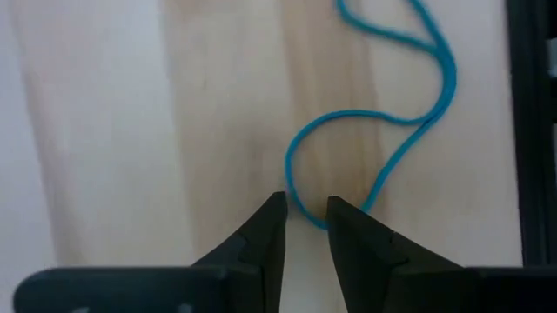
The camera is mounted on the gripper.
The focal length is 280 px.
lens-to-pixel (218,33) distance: 10 cm
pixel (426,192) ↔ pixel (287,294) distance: 7 cm
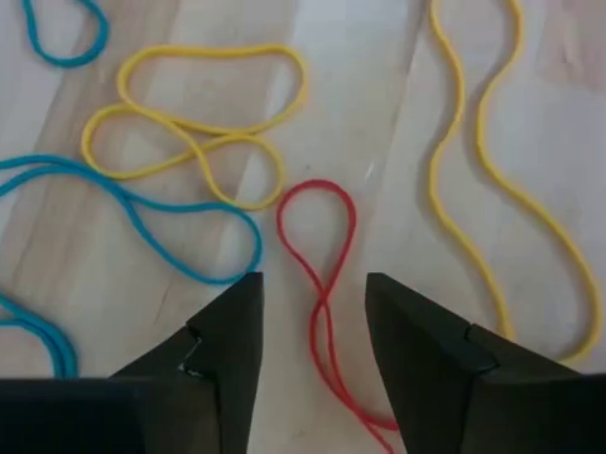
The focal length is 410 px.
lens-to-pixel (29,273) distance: 13 cm
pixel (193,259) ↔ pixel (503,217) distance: 11 cm
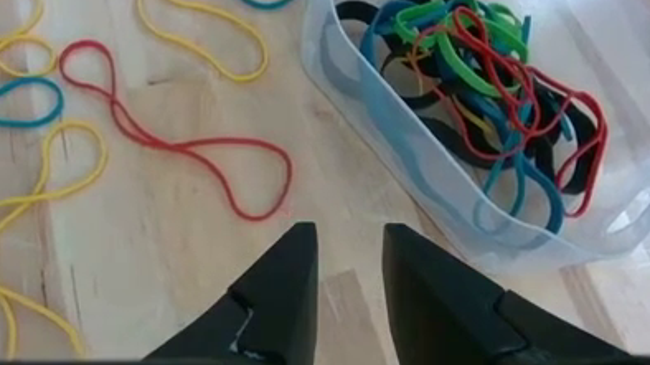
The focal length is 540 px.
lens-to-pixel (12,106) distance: 26 cm
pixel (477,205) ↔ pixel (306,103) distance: 11 cm
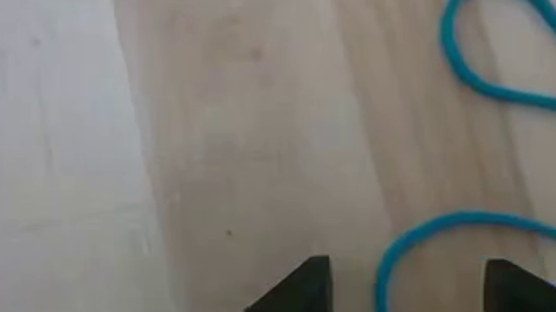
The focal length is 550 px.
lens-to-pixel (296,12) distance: 11 cm
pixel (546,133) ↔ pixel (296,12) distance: 6 cm
